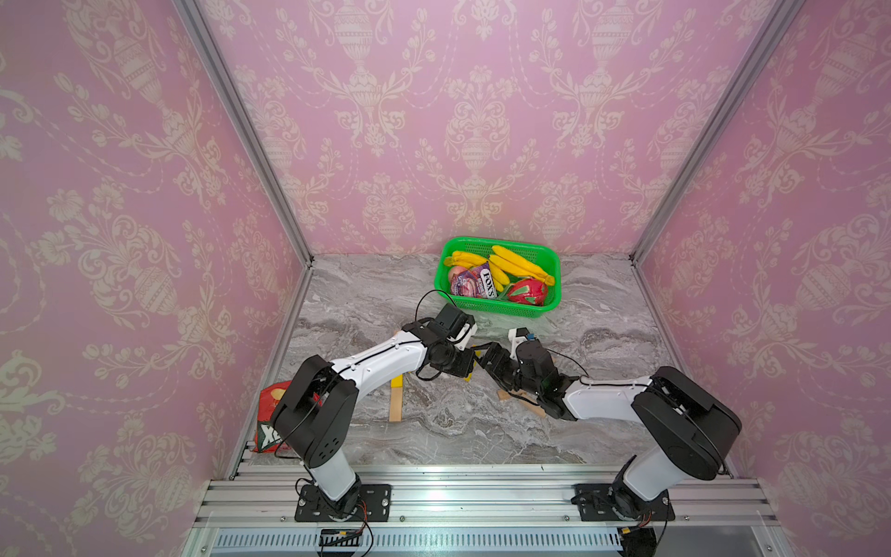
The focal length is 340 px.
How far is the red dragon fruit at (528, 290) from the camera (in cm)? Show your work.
Endpoints: (509, 286), (547, 294)
Real size ≈ 11.5 cm
Size in pixels = √((547 - 509)² + (294 - 286)²) = 39 px
Distance = focal length · real size / size in pixels = 340 · 11.5 / 39 = 100.3 cm
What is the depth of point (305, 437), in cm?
46.0
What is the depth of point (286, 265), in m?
1.141
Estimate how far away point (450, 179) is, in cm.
102.3
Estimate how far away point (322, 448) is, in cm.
46.1
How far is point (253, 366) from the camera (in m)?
0.954
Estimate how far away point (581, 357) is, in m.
0.986
